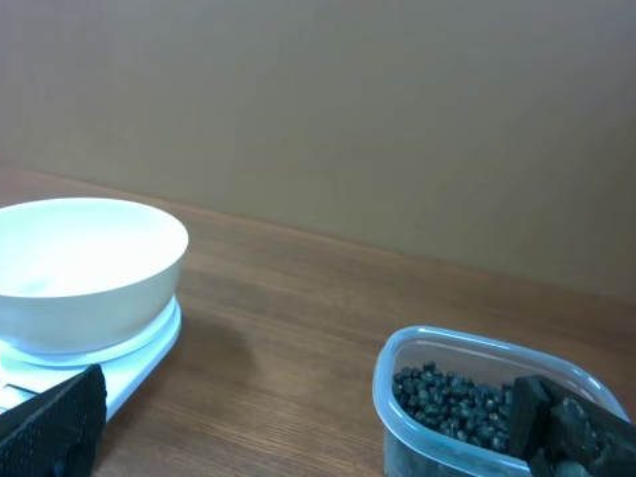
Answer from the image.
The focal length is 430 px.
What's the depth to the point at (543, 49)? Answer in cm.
49.2 cm
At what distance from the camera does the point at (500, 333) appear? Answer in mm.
476 mm
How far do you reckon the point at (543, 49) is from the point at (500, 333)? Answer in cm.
32.8 cm
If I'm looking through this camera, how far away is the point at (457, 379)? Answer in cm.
32.0 cm
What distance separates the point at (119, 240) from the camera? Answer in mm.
397 mm
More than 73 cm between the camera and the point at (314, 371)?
no
